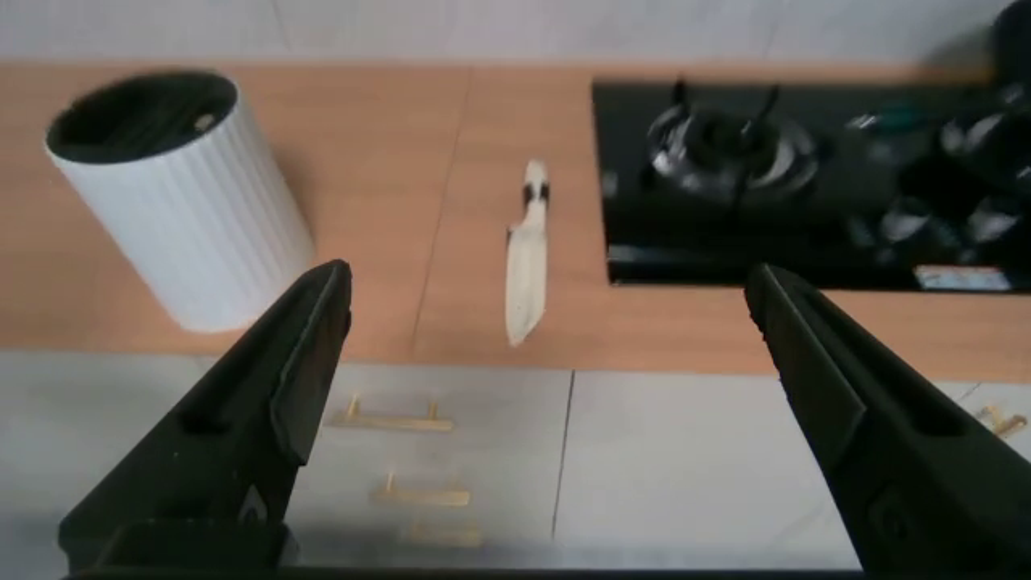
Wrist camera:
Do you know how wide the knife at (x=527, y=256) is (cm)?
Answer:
~4.3 cm
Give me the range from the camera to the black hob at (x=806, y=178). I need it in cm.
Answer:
~64.9 cm
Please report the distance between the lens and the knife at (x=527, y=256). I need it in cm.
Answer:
~56.0 cm
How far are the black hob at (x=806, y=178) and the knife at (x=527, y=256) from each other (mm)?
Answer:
~376 mm
